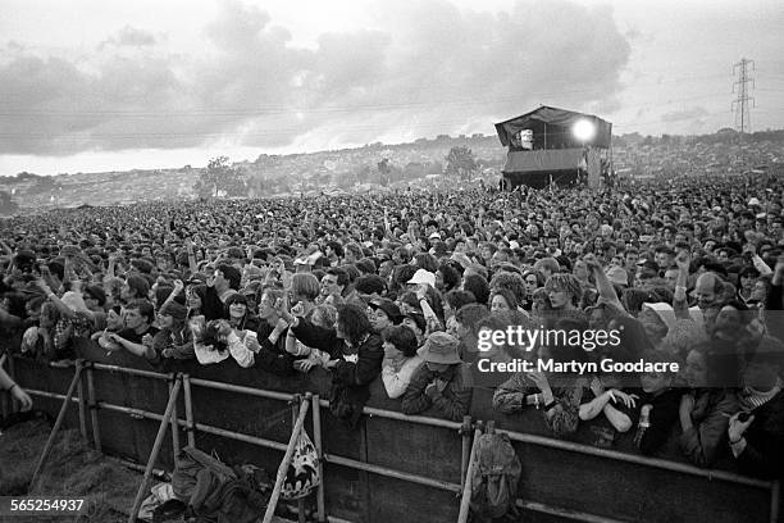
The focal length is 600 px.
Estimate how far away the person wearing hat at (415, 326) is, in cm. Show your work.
Endpoints: (404, 314), (424, 343)
Real size ≈ 31.4 cm
Apparent size = sqrt((424 - 404)^2 + (343 - 314)^2) = 35 px
Depth = focal length * real size / apparent size = 600 * 31.4 / 35 = 538.3 cm
